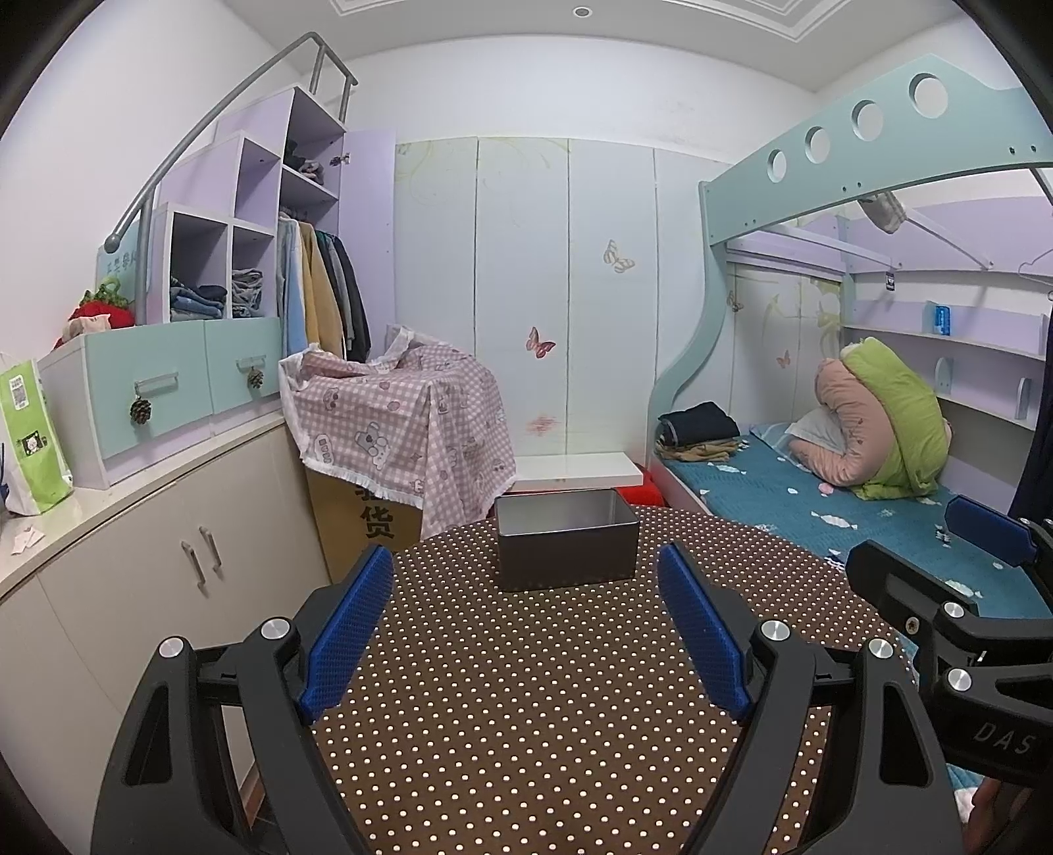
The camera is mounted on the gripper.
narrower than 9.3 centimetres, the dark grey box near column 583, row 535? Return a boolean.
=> false
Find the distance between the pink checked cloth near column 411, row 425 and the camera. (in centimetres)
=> about 99.8 centimetres
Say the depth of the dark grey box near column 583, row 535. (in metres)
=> about 0.390 metres
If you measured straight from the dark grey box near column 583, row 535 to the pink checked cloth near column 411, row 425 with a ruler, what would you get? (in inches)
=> about 28.1 inches
